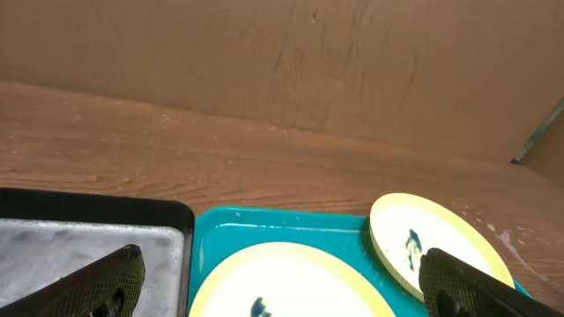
Question: Which is nearer to us in this shot, the surface at (140, 158) or the plain cardboard wall at (264, 53)?
Answer: Comparing how far the surface at (140, 158) and the plain cardboard wall at (264, 53) are from the camera, the nearer is the surface at (140, 158).

Question: Can you tell how far the surface at (337, 264) is from the camera? A rough figure will do.
Answer: The depth at the surface at (337, 264) is 31 centimetres.

Question: From the camera, how far is the surface at (434, 115)? A rough figure will do.
Answer: The surface at (434, 115) is at a depth of 73 centimetres.

Question: In three-dimensional space, how far apart are the plain cardboard wall at (264, 53) and the surface at (270, 114)? A rough figure will do.
Answer: The distance of the plain cardboard wall at (264, 53) from the surface at (270, 114) is about 13 centimetres.

Question: Need depth of the surface at (315, 45) from the camera. A rough figure will do.
Answer: The image puts the surface at (315, 45) at a depth of 57 centimetres.

Question: I'd like the distance from the camera to the surface at (270, 114). A rough figure will do.
Answer: Along the camera's viewing axis, the surface at (270, 114) is 63 centimetres out.

Question: I'd like the distance from the camera to the surface at (64, 145). A rough figure will do.
Answer: The camera sees the surface at (64, 145) at a depth of 39 centimetres.

Question: Compute the depth of the surface at (174, 217) in camera coordinates. A rough figure will do.
Answer: The surface at (174, 217) appears at a camera distance of 30 centimetres.

